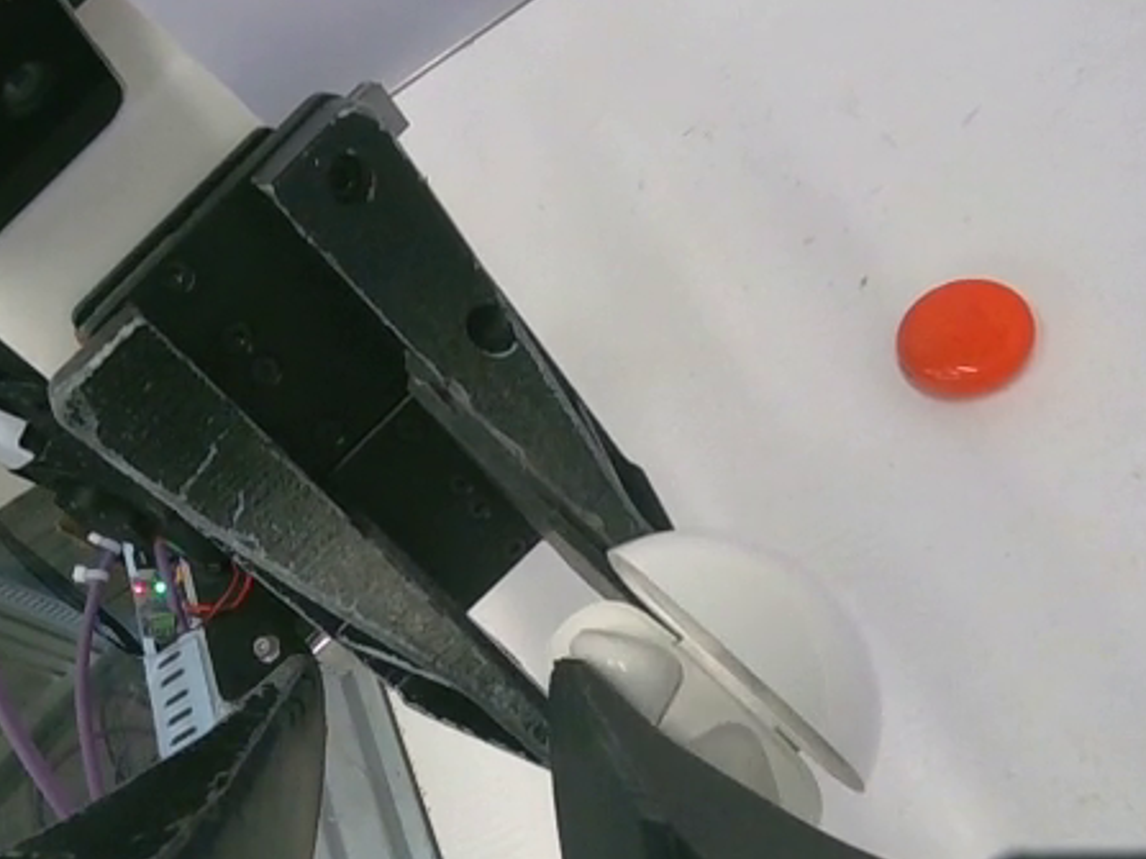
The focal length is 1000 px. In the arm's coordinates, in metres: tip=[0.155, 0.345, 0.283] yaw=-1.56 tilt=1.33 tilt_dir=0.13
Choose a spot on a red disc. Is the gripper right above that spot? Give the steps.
Red disc: at (970, 332)
Where the gripper would land: (474, 699)
Error right in the picture: about 0.111 m
Error up in the picture: about 0.194 m
Picture right, in the arm's axes = (cos(yaw), sin(yaw)) = (cos(-1.56), sin(-1.56)) = (0.011, -1.000)
Picture up, in the arm's axes = (-sin(yaw), cos(yaw)) = (1.000, 0.011)
Move = error right * picture right + error up * picture up = 0.111 * (0.011, -1.000) + 0.194 * (1.000, 0.011) = (0.195, -0.109) m
New position = tip + move = (0.155, 0.345) + (0.195, -0.109) = (0.350, 0.236) m
Distance to move = sqrt(0.195^2 + (-0.109)^2) = 0.223 m
Lined up (within 0.02 m)? 0.223 >= 0.02, so no
